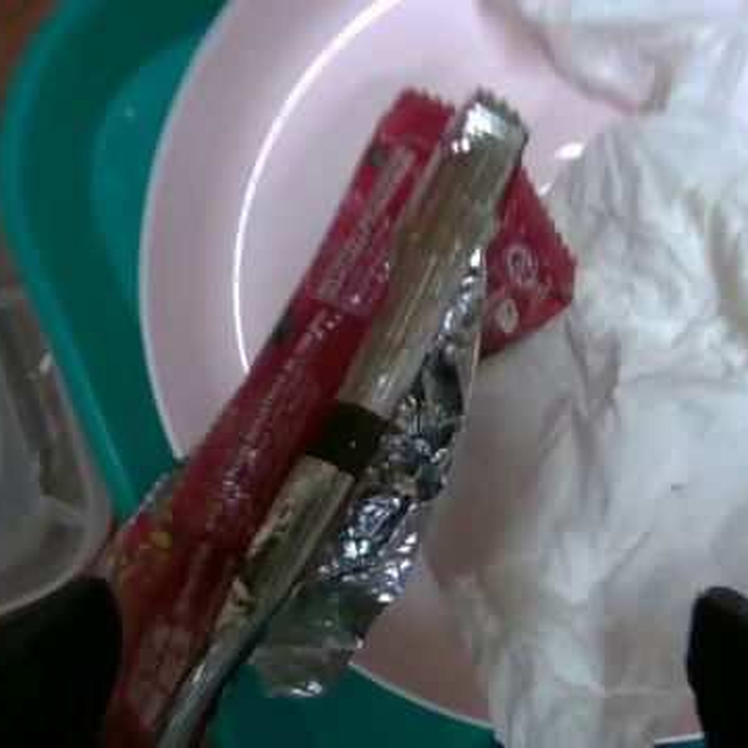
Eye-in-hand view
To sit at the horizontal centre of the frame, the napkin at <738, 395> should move left.
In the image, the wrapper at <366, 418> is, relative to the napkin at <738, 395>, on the left.
